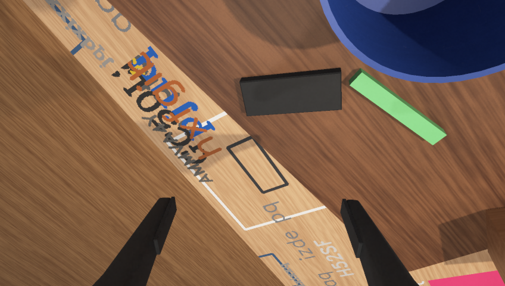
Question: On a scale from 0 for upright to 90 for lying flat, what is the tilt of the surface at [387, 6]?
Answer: about 90°

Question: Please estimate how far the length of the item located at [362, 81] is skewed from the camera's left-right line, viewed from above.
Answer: about 32°

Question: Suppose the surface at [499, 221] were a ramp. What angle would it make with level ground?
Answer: about 90°

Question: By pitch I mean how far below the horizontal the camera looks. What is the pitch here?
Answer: about 53°

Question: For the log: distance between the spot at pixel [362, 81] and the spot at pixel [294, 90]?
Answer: about 4.4 cm

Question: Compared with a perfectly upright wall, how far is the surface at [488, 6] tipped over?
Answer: about 6°

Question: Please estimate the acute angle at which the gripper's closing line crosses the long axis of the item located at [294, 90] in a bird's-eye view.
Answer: about 10°

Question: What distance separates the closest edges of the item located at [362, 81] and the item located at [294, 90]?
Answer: about 0.5 cm

